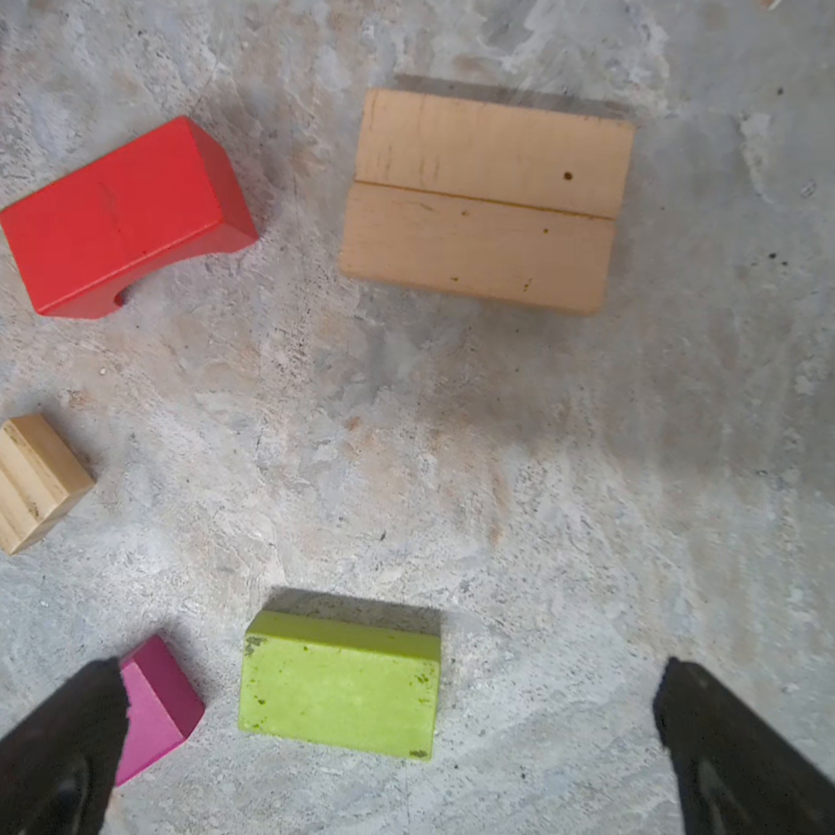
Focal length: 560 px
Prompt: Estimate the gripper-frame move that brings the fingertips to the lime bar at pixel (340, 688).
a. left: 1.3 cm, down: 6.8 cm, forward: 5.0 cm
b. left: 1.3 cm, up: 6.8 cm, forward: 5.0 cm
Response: a

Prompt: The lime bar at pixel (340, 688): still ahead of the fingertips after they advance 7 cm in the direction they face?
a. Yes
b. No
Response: b

